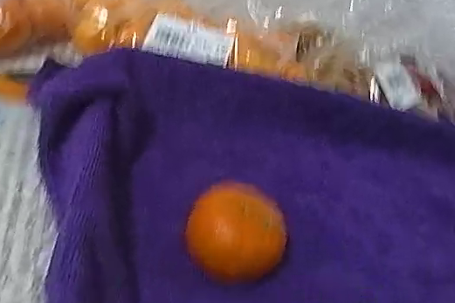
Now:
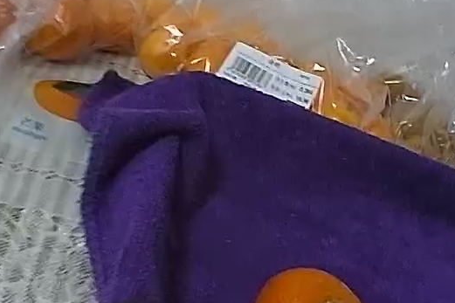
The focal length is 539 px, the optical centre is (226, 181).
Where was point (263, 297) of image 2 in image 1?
[191, 216]
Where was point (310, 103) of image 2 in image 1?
[226, 60]
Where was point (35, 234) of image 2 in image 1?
[4, 198]
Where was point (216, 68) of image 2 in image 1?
[141, 41]
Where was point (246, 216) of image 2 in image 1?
[179, 160]
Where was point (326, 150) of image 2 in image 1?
[243, 96]
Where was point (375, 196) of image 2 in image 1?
[294, 130]
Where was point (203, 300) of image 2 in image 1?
[148, 230]
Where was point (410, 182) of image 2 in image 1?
[324, 114]
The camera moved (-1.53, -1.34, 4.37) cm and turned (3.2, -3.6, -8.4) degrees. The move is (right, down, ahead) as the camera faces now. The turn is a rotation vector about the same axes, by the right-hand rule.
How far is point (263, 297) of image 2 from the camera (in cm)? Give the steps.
Match in image 1: (191, 216)
Lens distortion: small
With the camera's turn undone = (191, 216) rotated by (-3.2, 3.6, 8.4) degrees = (218, 243)
Disparity in y = 243 − 297 = -54 px
Pixels from centre = 243 − 181 = 62 px
Depth = (focal length × move down − pixels from centre × move ahead) ÷ disparity = (539 × (-1.34) − 62 × 4.37) ÷ (-54) = (-722.26 − 270.94) ÷ (-54) = -993.2 ÷ (-54) = 18.4 cm
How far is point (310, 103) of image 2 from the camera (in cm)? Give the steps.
Match in image 1: (226, 60)
Lens distortion: small
With the camera's turn undone = (226, 60) rotated by (-3.2, 3.6, 8.4) degrees = (275, 95)
Disparity in x = 275 − 310 = -35 px
Pixels from centre = 275 − 226 = 49 px
Depth = (focal length × move right − pixels from centre × move ahead) ÷ disparity = (539 × (-1.53) − 49 × 4.37) ÷ (-35) = (-824.67 − 214.13) ÷ (-35) = -1038.8 ÷ (-35) = 29.7 cm
